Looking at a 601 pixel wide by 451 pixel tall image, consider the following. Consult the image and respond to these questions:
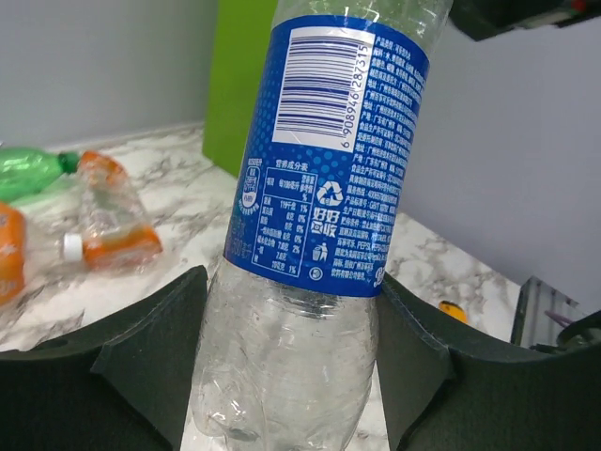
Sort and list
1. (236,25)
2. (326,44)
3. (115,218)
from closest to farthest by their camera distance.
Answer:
1. (326,44)
2. (115,218)
3. (236,25)

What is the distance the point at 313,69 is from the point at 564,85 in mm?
668

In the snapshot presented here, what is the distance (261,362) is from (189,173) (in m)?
0.57

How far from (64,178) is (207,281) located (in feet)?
1.63

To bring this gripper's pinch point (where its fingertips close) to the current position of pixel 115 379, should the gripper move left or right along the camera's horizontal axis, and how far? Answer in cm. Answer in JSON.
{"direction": "left", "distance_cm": 3.2}

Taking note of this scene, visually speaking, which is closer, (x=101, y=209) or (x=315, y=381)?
(x=315, y=381)

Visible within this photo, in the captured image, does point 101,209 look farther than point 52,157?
No

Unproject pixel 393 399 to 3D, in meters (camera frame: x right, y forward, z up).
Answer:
(0.026, 0.103, -0.048)

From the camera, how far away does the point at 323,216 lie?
104mm

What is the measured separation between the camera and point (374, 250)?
0.11 metres

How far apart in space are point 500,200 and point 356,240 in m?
0.70

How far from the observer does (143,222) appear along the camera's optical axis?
458mm

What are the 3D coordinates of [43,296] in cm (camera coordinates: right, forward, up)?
(-27.0, 37.8, -6.9)

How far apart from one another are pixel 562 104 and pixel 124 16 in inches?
28.06

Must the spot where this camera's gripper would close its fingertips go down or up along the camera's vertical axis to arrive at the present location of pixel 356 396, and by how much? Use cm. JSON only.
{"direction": "down", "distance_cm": 3.6}

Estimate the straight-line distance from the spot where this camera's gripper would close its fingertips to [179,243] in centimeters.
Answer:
38.7

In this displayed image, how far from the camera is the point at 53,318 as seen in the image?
14.29 inches

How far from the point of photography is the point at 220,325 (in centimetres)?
12.3

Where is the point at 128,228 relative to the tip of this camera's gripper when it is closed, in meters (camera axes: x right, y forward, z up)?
(-0.205, 0.292, 0.020)

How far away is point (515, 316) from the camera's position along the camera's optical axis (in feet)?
2.04

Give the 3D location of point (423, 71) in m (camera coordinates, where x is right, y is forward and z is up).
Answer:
(0.037, 0.114, 0.049)

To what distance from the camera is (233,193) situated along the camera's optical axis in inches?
25.04

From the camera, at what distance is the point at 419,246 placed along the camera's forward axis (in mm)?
698

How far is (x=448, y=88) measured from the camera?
68.5 centimetres

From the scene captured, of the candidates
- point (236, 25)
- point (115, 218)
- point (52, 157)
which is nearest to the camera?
point (115, 218)

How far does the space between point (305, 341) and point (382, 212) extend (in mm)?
45

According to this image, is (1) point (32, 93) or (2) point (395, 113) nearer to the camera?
(2) point (395, 113)
